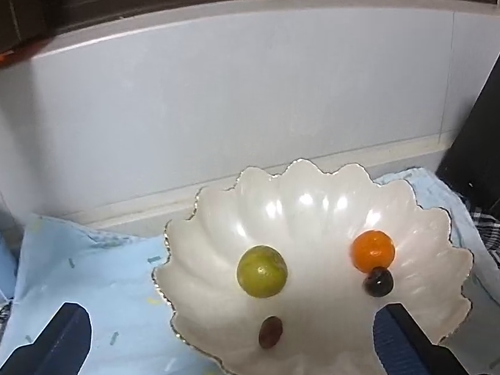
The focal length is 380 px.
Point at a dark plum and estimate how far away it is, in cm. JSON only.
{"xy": [378, 281], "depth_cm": 32.7}
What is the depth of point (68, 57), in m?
0.316
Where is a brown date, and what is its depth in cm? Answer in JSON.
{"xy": [270, 331], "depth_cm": 30.7}
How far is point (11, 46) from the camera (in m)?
0.270
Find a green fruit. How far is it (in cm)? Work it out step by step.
Position in the image: (262, 272)
Opposite edges: (243, 253), (280, 291)
Apparent size = √((280 − 243)² + (291 − 253)²) = 53 px
True size ≈ 4.9 cm
Depth = focal length × true size / apparent size = 380 × 4.9 / 53 = 35.1 cm
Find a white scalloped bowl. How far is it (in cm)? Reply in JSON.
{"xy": [315, 190], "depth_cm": 42.4}
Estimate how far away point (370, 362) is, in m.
0.273
